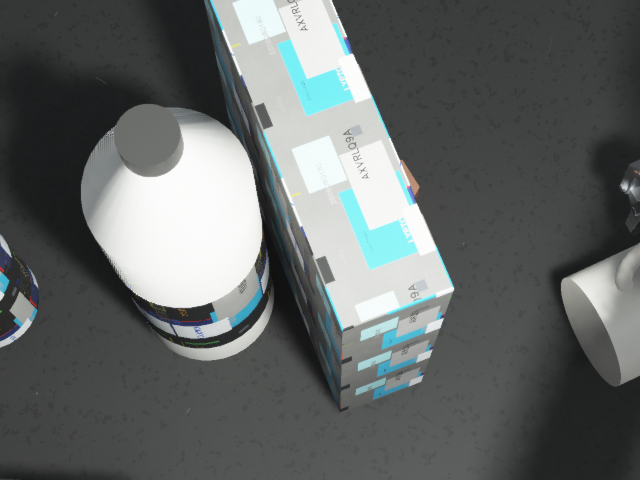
Input: Distance of the surface at x=602, y=28 from the lens? No need to be exact.
Output: 38 in
Input: Distance of the bottle at x=182, y=228 from the lens? No need to be exact.
Output: 26 in
Input: Distance of the box at x=332, y=194 from the lens? No need to be exact.
Output: 26 in
